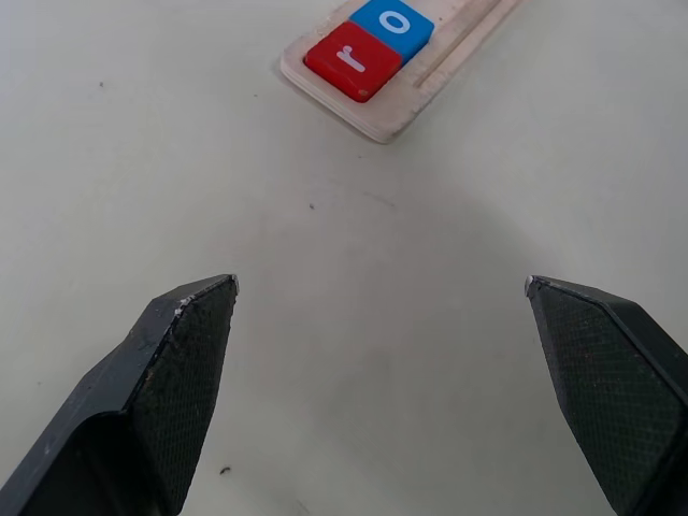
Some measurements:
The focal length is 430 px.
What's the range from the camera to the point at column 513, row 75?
Somewhere near 20 centimetres.
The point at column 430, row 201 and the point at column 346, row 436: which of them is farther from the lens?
The point at column 430, row 201 is the more distant one.
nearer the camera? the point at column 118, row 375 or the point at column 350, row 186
Going with the point at column 118, row 375.
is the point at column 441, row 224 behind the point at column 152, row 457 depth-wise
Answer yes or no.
yes
